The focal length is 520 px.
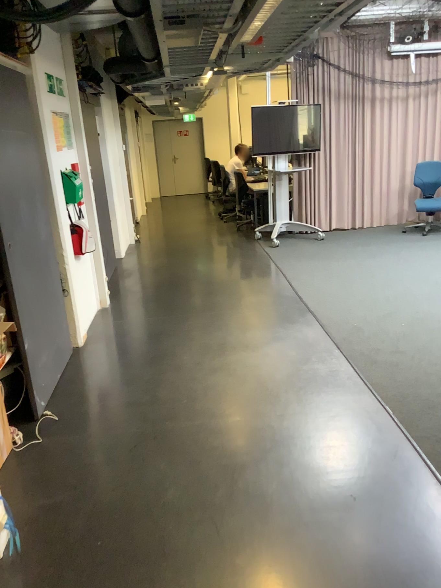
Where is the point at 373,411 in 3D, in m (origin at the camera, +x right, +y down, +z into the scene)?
(0.87, 0.66, 2.93)

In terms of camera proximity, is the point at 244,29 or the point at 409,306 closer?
the point at 244,29

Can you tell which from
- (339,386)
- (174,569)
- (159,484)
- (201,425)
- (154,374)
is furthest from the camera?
(154,374)

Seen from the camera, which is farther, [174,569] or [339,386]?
[339,386]

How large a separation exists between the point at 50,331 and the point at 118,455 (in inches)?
43.5

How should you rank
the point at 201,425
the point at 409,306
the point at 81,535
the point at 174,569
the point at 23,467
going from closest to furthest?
the point at 174,569
the point at 81,535
the point at 23,467
the point at 201,425
the point at 409,306

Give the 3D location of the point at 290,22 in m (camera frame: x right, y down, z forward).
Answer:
(0.43, -1.67, 3.16)

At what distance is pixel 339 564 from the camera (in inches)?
76.1

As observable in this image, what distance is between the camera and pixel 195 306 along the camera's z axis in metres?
4.92

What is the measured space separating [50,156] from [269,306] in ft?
7.44

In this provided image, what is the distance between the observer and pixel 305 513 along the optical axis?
219 cm

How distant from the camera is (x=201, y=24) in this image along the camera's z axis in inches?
98.6

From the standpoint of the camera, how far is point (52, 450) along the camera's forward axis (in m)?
2.77

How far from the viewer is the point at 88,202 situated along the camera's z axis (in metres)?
4.76

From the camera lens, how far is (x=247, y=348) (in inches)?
154

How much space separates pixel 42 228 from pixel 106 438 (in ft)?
4.96

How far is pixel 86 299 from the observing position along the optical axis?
15.0 feet

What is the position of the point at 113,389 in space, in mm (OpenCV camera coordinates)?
(-705, 628, 3395)

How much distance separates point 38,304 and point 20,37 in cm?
177

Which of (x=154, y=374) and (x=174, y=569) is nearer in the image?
(x=174, y=569)

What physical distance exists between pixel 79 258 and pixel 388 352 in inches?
102

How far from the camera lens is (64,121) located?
14.0 ft

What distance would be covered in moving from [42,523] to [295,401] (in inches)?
60.3
